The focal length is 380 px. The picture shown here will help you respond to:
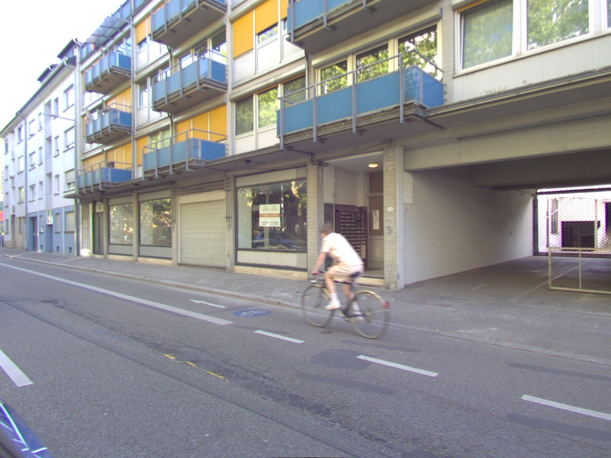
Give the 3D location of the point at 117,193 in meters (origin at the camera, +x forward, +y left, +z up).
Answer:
(20.48, 10.06, 1.84)

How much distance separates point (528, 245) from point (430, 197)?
35.1ft

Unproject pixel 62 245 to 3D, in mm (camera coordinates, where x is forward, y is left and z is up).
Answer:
(27240, 17181, -1122)

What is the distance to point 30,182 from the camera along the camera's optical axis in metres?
34.4

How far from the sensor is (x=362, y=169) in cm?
1209

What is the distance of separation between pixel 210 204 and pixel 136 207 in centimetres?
647

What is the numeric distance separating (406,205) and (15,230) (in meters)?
45.8

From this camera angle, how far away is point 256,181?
1267 centimetres

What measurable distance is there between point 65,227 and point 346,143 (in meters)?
25.2

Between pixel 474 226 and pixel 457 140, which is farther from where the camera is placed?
pixel 474 226

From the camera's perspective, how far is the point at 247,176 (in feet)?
42.7

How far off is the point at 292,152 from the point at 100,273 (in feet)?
34.2

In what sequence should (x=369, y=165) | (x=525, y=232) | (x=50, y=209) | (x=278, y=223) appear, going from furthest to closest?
1. (x=50, y=209)
2. (x=525, y=232)
3. (x=278, y=223)
4. (x=369, y=165)

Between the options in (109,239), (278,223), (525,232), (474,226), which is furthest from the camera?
(109,239)

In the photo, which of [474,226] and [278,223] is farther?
[474,226]

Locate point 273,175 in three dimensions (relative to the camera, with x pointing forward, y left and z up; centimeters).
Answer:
(1213, 102, 166)

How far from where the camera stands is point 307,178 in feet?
36.5

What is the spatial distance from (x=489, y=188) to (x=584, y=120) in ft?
24.0

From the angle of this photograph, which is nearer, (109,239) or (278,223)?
(278,223)

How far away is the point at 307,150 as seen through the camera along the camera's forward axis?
10421 mm

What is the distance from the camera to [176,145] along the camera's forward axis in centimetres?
1330

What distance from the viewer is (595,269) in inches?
480

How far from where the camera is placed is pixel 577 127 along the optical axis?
6983 millimetres
